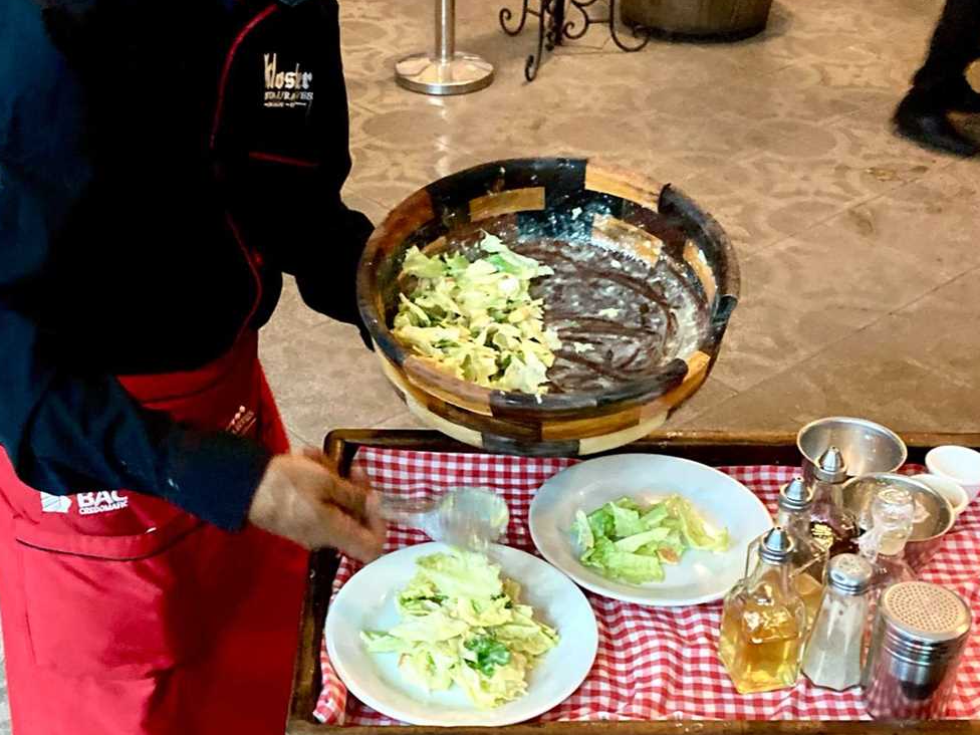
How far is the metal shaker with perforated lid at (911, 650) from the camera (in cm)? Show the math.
Opposite edges: (918, 581), (918, 719)
Actual size across the line of sight ≈ 13.0 cm
Apparent size = 719 − 581 = 138 px
Focal length ≈ 1280 px
Depth = focal length × actual size / apparent size = 1280 × 13.0 / 138 = 120.6 cm
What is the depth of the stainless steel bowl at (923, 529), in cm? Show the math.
Opposite edges: (847, 481), (936, 549)
Actual size across the line of sight ≈ 12.7 cm
Apparent size = √((936 − 847)² + (549 − 481)²) = 112 px
Depth = focal length × actual size / apparent size = 1280 × 12.7 / 112 = 145.1 cm
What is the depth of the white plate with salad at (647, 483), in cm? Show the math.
Opposite edges: (530, 504), (749, 548)
Actual size across the line of sight ≈ 25.6 cm
Apparent size = √((749 − 530)² + (548 − 504)²) = 223 px
Depth = focal length × actual size / apparent size = 1280 × 25.6 / 223 = 146.9 cm
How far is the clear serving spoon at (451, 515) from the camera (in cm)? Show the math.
Opposite edges: (377, 508), (508, 523)
Actual size across the line of sight ≈ 14.8 cm
Apparent size = √((508 − 377)² + (523 − 508)²) = 132 px
Depth = focal length × actual size / apparent size = 1280 × 14.8 / 132 = 143.5 cm
